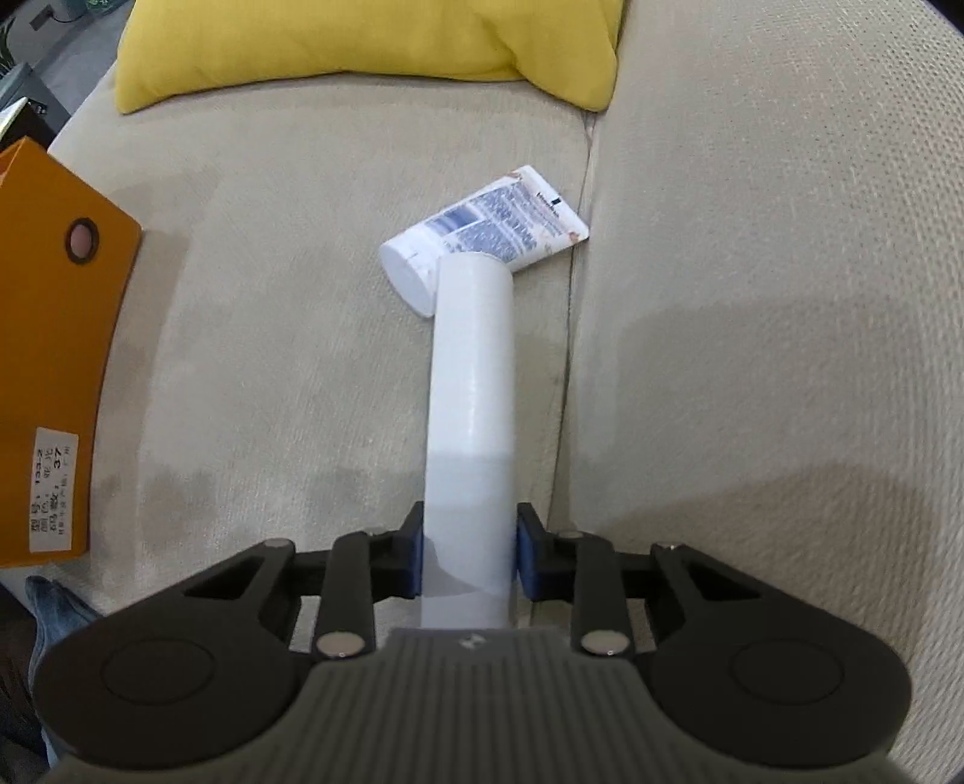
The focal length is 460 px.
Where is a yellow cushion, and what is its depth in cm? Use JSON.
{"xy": [361, 47], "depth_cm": 22.6}
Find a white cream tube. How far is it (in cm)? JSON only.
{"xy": [488, 232], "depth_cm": 19.6}
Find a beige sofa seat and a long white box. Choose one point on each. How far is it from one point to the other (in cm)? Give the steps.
Beige sofa seat: pixel (289, 301), depth ~ 22.2 cm
Long white box: pixel (473, 386), depth ~ 13.3 cm
Offset across the image ~ 11.2 cm
Depth offset = 22.2 - 13.3 = 8.9 cm
Distance = sqrt(offset across the image**2 + depth offset**2) = sqrt(11.2**2 + 8.9**2) = 14.3 cm
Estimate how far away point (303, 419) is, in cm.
21.1
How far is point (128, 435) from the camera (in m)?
0.207
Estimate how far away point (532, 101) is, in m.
0.255
